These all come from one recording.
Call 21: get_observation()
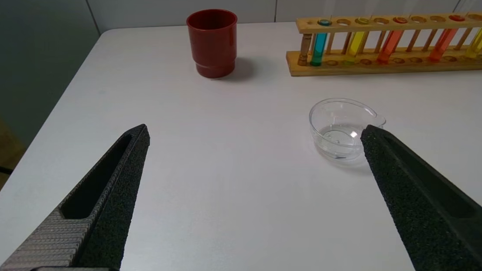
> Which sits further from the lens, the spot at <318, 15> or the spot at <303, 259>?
the spot at <318, 15>
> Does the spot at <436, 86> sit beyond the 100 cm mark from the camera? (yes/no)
no
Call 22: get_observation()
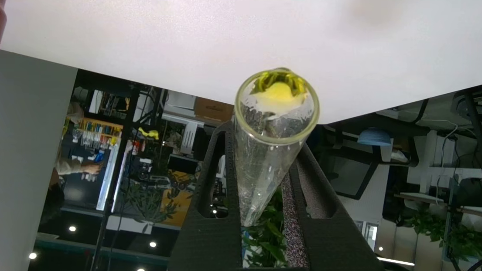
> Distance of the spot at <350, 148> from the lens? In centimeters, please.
226.9 cm
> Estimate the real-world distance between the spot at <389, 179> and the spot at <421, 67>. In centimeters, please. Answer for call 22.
350.3 cm
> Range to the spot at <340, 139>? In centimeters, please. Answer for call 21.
38.7 cm
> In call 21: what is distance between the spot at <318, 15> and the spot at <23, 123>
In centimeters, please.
94.0 cm
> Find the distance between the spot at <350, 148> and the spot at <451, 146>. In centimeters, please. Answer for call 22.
155.0 cm
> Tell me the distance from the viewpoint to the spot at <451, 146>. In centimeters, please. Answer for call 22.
302.0 cm
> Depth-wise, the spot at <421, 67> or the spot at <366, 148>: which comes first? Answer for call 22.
the spot at <421, 67>
